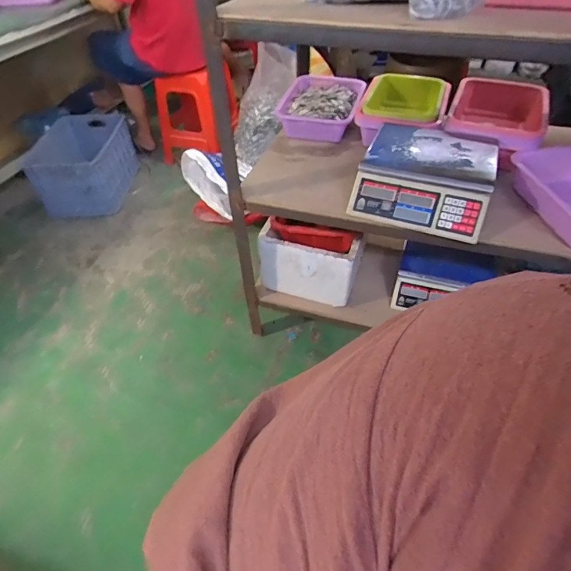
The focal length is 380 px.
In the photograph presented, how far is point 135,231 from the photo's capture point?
1.57 m

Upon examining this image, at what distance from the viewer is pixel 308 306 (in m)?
1.16

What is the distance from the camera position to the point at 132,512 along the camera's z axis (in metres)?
0.98

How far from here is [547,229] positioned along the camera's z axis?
812mm

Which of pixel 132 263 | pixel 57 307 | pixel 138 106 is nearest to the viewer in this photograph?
pixel 57 307

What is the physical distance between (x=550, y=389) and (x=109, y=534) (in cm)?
114.0

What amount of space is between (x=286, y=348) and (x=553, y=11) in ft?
3.33

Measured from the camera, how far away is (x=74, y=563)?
2.952 ft

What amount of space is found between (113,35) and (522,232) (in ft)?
6.43

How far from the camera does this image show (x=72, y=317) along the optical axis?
4.768ft

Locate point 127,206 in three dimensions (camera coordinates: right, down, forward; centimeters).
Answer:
(-76.8, -38.3, 185.0)

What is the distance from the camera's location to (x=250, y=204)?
3.044 ft

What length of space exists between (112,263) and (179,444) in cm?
85.7

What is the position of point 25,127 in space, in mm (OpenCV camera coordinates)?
(-1358, -824, 1984)

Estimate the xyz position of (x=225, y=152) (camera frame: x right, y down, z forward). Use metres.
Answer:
(-0.133, -0.294, 0.839)

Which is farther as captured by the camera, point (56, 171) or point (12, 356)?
point (56, 171)

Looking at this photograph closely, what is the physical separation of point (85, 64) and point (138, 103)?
33.3 centimetres

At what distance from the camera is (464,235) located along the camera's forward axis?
78.7cm

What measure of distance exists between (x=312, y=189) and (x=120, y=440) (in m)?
0.89

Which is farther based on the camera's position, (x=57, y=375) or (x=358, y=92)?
(x=57, y=375)

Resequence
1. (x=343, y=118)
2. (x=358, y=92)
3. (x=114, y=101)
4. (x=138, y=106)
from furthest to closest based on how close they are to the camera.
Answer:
(x=114, y=101) → (x=138, y=106) → (x=358, y=92) → (x=343, y=118)

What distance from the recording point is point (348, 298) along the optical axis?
108.0 centimetres

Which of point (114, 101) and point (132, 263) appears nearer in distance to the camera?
point (132, 263)
